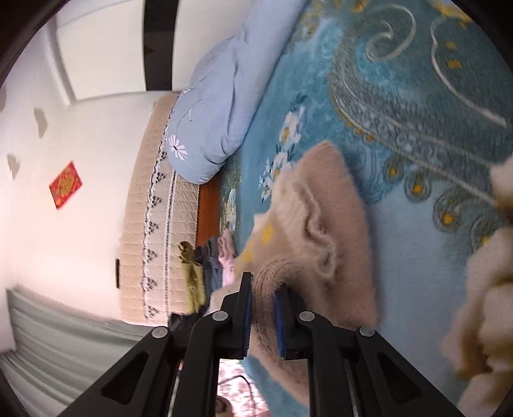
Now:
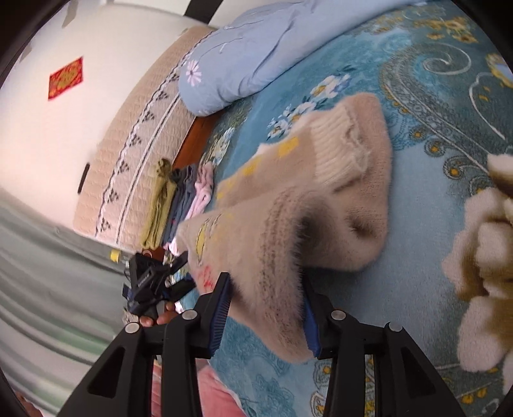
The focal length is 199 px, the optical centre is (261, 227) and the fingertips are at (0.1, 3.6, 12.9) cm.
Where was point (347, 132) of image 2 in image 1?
[305, 226]
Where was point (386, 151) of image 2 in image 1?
[358, 223]
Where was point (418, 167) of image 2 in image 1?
[403, 223]
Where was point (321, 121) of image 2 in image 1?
[282, 206]
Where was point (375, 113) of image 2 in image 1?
[332, 172]
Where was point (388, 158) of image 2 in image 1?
[362, 230]
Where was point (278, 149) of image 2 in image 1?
[261, 235]
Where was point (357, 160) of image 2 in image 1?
[321, 266]
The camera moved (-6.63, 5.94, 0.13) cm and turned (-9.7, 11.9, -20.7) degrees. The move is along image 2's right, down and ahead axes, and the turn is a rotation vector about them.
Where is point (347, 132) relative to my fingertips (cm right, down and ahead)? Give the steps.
In image 1: (305, 226)
Lens distortion: too large to triangulate
Estimated depth ≈ 13.9 cm
Right of the camera ≈ 7.1 cm
Down from the camera ≈ -7.9 cm
From the fingertips = (right, down, depth) - fingertips = (7.1, -7.9, 13.9) - (0.1, 3.6, 12.9) = (7.0, -11.5, 1.0) cm
Would closing now pinch that exact spot? no
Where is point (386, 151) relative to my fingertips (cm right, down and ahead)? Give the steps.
In image 1: (358, 223)
Lens distortion: too large to triangulate
Estimated depth ≈ 13.8 cm
Right of the camera ≈ 10.9 cm
Down from the camera ≈ -6.6 cm
From the fingertips = (right, down, depth) - fingertips = (10.9, -6.6, 13.8) - (0.1, 3.6, 12.9) = (10.8, -10.2, 0.9) cm
Would closing now pinch that exact spot? no
